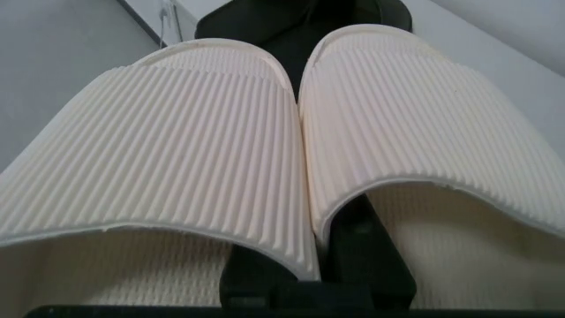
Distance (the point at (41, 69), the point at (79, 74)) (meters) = 0.19
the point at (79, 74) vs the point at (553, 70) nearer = point at (553, 70)
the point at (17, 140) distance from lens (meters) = 1.18
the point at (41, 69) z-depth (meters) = 1.36
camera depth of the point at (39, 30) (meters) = 1.45
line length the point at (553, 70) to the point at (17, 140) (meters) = 1.66
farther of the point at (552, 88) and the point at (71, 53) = point at (71, 53)
